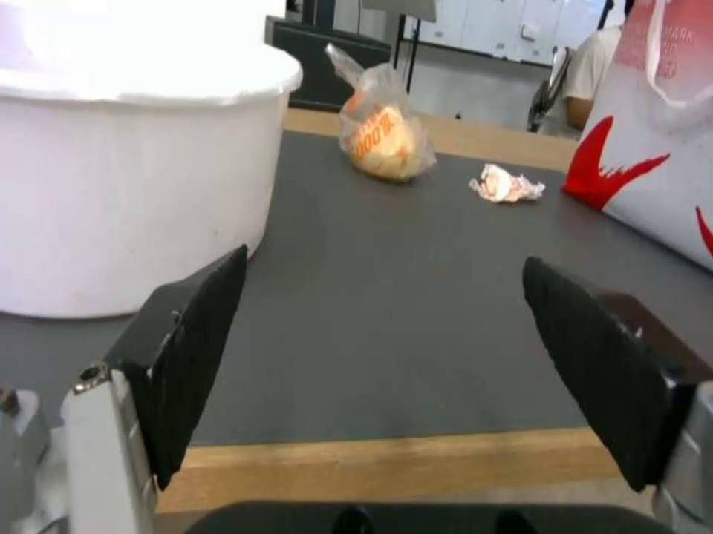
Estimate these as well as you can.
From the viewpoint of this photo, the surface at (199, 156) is 0.164 metres away.
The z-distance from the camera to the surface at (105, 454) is 0.061 metres.
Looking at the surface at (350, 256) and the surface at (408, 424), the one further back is the surface at (350, 256).
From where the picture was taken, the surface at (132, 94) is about 0.131 metres away.
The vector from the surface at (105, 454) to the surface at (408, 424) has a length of 0.132 metres.
